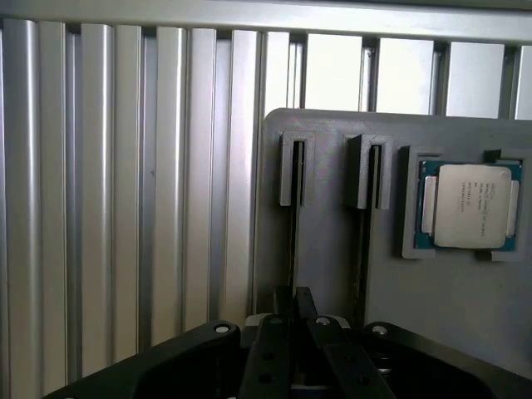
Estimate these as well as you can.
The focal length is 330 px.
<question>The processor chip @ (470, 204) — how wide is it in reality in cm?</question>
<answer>3.8 centimetres</answer>
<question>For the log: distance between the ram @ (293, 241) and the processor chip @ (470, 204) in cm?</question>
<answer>9.0 centimetres</answer>
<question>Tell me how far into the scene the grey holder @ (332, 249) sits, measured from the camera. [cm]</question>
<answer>17.7 centimetres</answer>
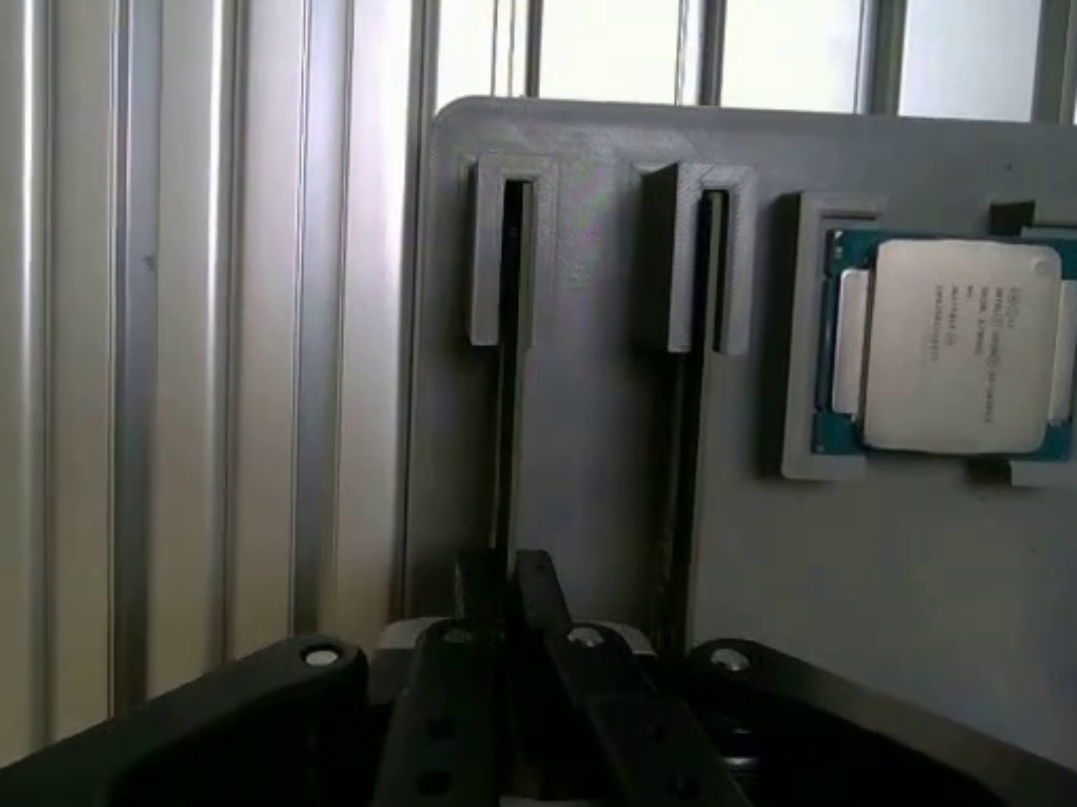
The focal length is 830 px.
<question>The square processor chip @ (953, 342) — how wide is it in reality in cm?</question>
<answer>5.0 centimetres</answer>
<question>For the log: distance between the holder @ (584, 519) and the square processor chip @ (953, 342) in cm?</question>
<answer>8.1 centimetres</answer>
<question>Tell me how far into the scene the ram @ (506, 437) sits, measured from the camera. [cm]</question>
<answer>16.9 centimetres</answer>
